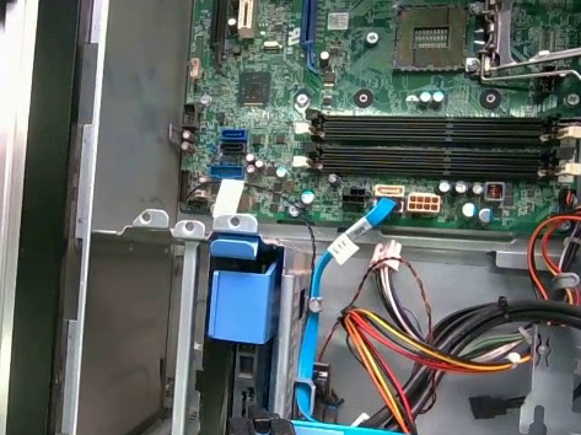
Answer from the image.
the processor chip at (432, 33) grasp width (cm):
4.0
